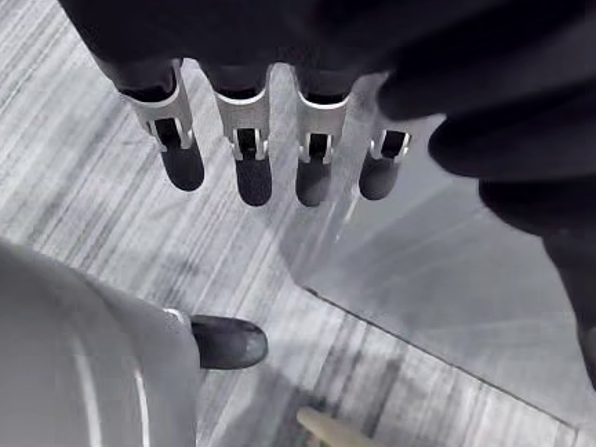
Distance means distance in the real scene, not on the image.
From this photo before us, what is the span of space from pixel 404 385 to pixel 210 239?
1.116 ft

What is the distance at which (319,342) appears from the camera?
0.559m

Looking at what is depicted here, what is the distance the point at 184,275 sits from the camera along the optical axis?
554 mm

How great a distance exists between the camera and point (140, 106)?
0.142 m

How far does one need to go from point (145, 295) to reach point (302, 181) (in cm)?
41.8

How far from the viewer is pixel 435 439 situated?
54.8 cm

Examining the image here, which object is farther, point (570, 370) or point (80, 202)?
point (80, 202)

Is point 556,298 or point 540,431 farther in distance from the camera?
point 540,431

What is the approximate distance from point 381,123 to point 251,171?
6.3cm

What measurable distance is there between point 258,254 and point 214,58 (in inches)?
19.70

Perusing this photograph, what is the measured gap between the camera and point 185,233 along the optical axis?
0.570m

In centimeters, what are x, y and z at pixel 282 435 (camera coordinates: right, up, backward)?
(-2.1, -27.4, -51.8)

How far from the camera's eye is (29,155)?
0.567 meters

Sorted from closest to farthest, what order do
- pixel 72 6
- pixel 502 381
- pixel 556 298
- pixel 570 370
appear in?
pixel 72 6
pixel 556 298
pixel 570 370
pixel 502 381

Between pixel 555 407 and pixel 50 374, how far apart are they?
0.661 m

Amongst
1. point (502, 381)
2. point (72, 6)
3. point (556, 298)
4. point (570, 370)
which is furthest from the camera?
point (502, 381)

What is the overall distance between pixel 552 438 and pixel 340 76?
0.702 meters

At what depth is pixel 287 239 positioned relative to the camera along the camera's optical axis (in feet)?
1.942

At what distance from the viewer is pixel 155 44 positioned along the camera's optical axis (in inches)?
3.38

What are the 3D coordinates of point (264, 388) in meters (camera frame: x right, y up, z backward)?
(-0.045, -0.216, -0.531)

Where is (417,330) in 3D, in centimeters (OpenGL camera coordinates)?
(16.3, -14.7, -54.7)

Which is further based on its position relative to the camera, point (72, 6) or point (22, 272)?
point (22, 272)

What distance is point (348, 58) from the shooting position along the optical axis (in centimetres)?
6.3
